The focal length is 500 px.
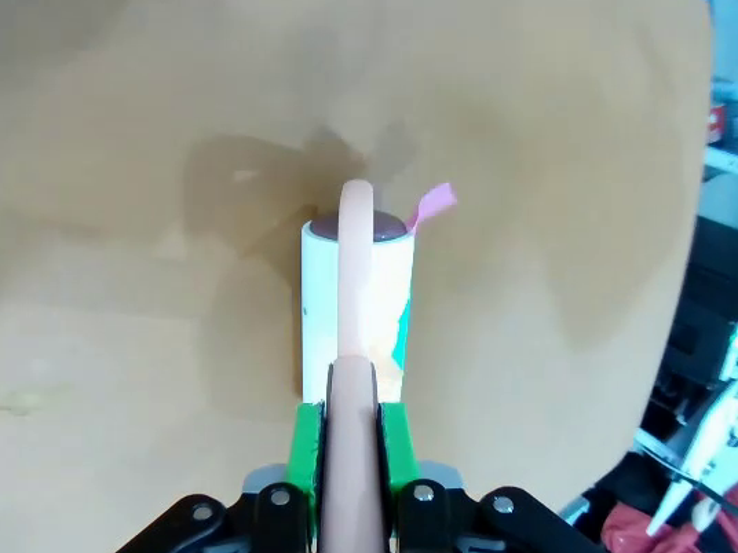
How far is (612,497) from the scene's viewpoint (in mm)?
1797

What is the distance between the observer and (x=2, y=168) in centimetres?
14.0

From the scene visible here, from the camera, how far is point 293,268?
0.22 metres

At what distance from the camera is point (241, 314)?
0.707 feet

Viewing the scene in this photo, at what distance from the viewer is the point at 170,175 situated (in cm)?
17.8

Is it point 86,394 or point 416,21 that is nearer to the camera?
point 86,394

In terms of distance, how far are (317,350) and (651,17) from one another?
0.37 meters

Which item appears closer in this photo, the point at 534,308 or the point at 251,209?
the point at 251,209

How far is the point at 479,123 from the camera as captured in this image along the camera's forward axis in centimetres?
25.5

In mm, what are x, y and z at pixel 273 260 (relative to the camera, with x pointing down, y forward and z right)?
(-7, 216, -42)

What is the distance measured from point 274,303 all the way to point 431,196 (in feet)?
0.32

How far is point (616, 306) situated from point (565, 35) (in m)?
0.25

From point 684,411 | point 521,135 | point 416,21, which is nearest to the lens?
point 416,21

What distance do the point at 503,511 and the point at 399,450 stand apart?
0.03 metres

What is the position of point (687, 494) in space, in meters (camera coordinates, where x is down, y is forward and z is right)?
(0.876, 1.625, 1.331)

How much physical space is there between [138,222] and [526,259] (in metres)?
0.24

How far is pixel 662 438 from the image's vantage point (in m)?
1.60

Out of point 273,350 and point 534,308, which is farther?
point 534,308

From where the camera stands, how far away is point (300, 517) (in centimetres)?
9.0

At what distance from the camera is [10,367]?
0.16 metres

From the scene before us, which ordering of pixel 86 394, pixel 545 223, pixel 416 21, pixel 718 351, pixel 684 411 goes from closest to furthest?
pixel 86 394
pixel 416 21
pixel 545 223
pixel 718 351
pixel 684 411

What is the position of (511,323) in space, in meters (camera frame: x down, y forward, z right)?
(0.032, 0.330, 0.097)

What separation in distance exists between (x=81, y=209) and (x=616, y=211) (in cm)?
36.6
